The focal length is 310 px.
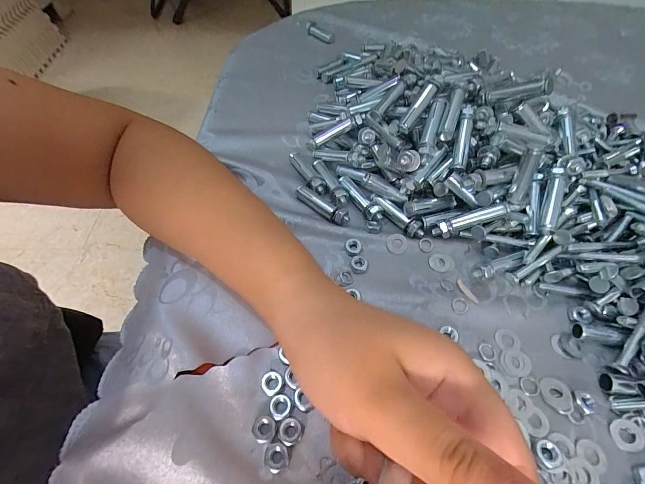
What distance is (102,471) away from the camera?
16.5cm

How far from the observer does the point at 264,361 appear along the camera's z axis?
19.9 centimetres

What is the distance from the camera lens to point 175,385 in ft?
0.616

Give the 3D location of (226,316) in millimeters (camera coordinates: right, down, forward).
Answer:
(-67, 51, 214)

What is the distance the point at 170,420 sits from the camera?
0.177 meters

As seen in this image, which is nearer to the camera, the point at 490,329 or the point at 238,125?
the point at 490,329

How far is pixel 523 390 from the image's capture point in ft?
0.634

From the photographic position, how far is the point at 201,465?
0.166 metres

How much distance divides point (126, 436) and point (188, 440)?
3.5 centimetres

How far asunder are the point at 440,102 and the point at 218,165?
185 mm

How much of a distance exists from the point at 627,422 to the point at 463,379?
154 millimetres

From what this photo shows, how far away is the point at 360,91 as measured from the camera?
0.314 m

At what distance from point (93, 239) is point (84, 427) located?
119.9 cm

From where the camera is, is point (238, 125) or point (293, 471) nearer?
point (293, 471)

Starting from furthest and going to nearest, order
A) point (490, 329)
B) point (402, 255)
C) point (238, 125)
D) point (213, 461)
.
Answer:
point (238, 125), point (402, 255), point (490, 329), point (213, 461)

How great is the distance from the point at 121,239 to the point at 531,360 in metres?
1.268

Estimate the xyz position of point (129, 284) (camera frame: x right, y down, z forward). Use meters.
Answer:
(-0.655, 0.144, 1.051)

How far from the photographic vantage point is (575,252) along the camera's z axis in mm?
226

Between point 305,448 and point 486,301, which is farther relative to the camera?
point 486,301

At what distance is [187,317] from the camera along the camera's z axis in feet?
0.694

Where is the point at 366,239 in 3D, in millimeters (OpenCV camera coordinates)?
(36, -2, 252)

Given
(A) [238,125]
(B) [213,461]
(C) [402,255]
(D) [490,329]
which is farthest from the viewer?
(A) [238,125]

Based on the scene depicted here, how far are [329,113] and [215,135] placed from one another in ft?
0.405
